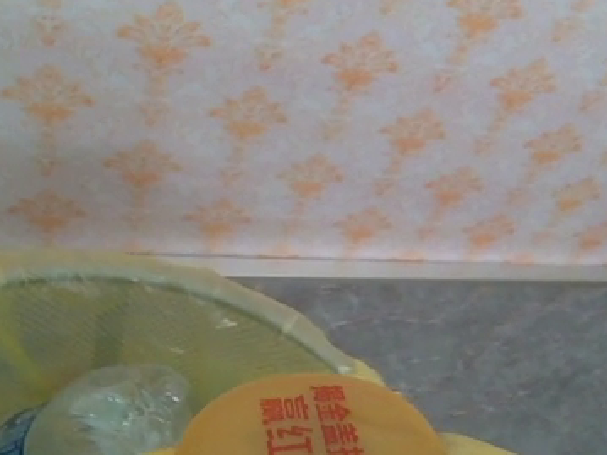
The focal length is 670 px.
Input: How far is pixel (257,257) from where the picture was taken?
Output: ~644 mm
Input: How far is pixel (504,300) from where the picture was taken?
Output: ~690 mm
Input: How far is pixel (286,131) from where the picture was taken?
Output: ~528 mm
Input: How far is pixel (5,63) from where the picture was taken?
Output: ~434 mm
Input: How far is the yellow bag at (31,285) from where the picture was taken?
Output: ~242 mm
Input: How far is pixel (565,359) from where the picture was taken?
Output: ~664 mm
